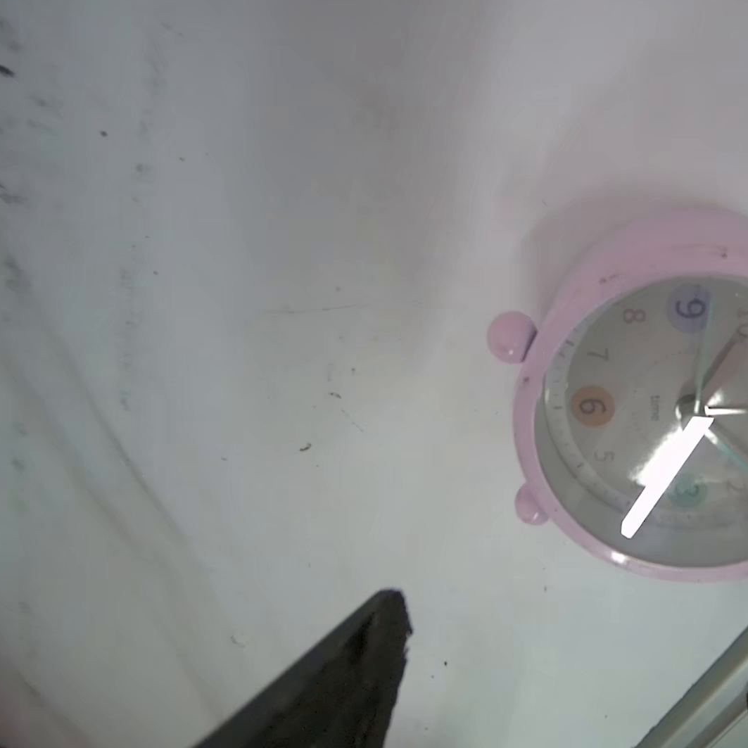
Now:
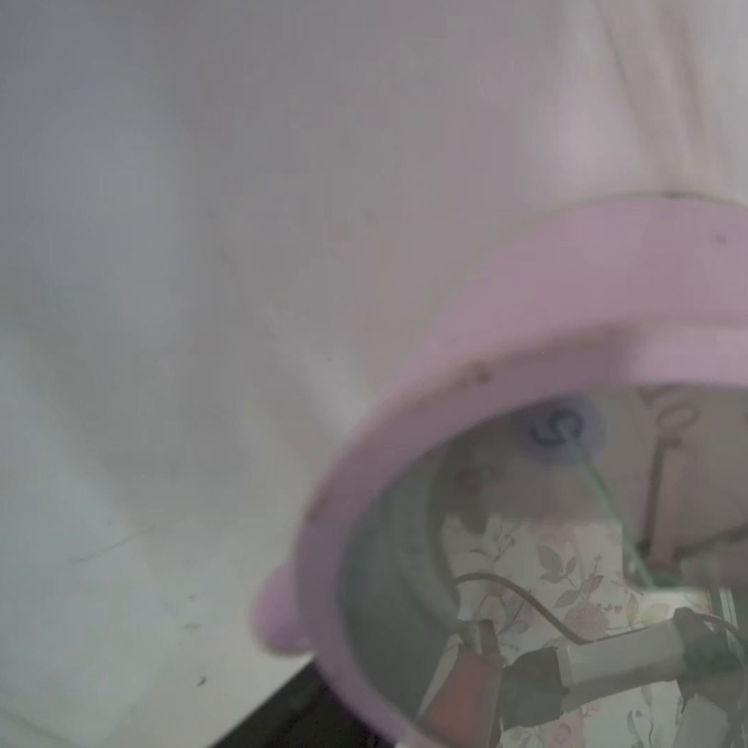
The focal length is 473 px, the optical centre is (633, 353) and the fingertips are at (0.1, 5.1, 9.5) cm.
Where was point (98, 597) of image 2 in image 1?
[275, 345]
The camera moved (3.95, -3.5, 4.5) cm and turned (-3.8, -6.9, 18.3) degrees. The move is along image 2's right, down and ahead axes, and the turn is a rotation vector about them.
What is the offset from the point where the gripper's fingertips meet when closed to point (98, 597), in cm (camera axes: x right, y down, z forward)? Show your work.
Match in image 1: (275, 345)
Lens distortion: small
With the camera's turn undone = (275, 345) rotated by (3.8, 6.9, -18.3) degrees = (367, 411)
Parallax in x = 367 - 98 = 269 px
Pixels from centre = 367 - 633 = -266 px
Depth = (focal length * move right - pixels from centre * move ahead) / parallax = (473 * 3.95 - (-266) * 4.5) / 269 = (1868.35 - (-1197)) / 269 = 3065.35 / 269 = 11.4 cm
Right of the camera: about -12.9 cm
Down from the camera: about 5.5 cm
From the fingertips = (right, down, depth) - fingertips = (-12.9, 5.5, 11.4) - (0.1, 5.1, 9.5) = (-13.0, 0.4, 1.9) cm
Between the fingers? no
